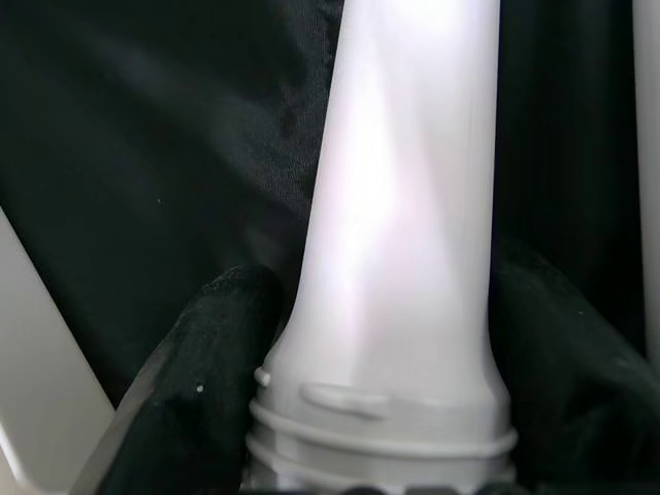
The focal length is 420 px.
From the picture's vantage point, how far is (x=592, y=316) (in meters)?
0.061

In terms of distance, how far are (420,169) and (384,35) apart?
0.083 ft

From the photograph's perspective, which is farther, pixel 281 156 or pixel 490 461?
pixel 281 156

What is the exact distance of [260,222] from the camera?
10.9 cm

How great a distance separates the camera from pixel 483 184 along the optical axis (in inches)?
2.89

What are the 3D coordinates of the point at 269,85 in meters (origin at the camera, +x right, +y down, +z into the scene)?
(-0.015, -0.040, 0.106)

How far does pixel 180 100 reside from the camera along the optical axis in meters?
0.110

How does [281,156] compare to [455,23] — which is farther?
[281,156]

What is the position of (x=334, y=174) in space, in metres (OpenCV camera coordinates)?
(0.001, -0.012, 0.075)

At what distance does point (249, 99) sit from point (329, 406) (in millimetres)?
79

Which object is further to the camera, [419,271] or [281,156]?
[281,156]

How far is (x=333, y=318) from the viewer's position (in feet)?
0.220

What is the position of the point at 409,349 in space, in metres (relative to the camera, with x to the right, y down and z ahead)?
(0.012, 0.016, 0.064)

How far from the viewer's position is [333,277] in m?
0.069

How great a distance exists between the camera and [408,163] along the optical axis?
71mm

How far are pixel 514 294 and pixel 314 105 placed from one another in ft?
0.217

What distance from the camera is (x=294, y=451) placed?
2.42 inches

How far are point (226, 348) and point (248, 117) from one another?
67 millimetres

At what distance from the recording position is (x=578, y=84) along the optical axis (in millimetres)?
90
